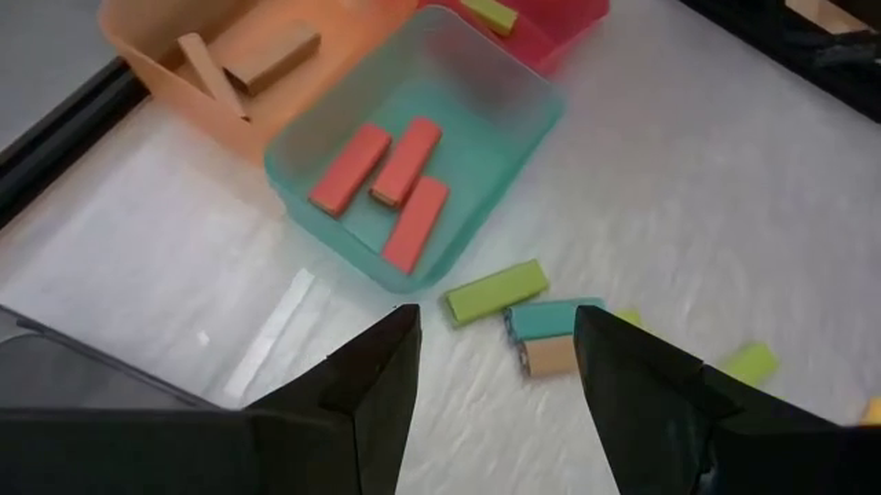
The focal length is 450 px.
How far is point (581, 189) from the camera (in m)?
0.384
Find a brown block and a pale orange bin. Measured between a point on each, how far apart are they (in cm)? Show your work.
Brown block: at (285, 52), depth ≈ 33.6 cm
Pale orange bin: at (145, 25), depth ≈ 27.8 cm
Gap across the image ≈ 6.9 cm
Depth gap = 33.6 - 27.8 = 5.8 cm
Total distance = sqrt(gap across the image^2 + depth gap^2) = sqrt(6.9^2 + 5.8^2) = 9.0 cm
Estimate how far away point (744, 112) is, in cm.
47.4
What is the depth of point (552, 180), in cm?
38.0
